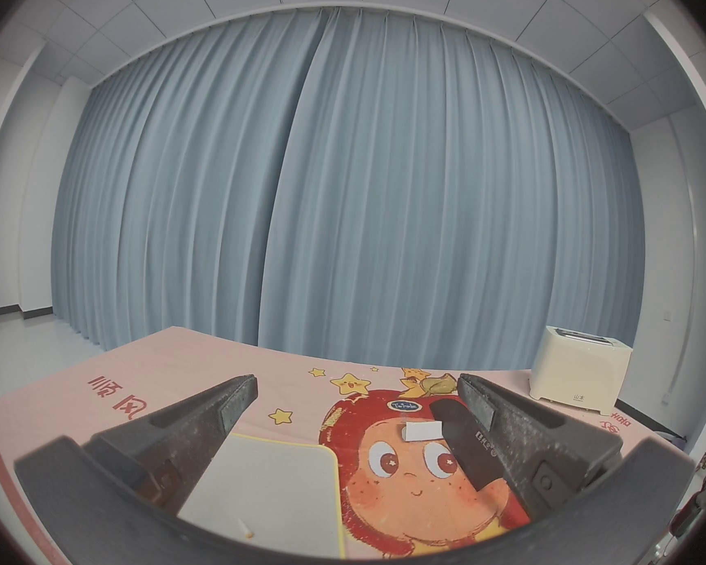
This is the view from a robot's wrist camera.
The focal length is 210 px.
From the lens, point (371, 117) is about 91.2 centimetres away.
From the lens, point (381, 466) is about 22.5 centimetres away.
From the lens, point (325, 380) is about 42.6 centimetres away.
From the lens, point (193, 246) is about 99.0 centimetres away.
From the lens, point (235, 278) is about 98.8 centimetres away.
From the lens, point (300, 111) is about 88.7 centimetres away.
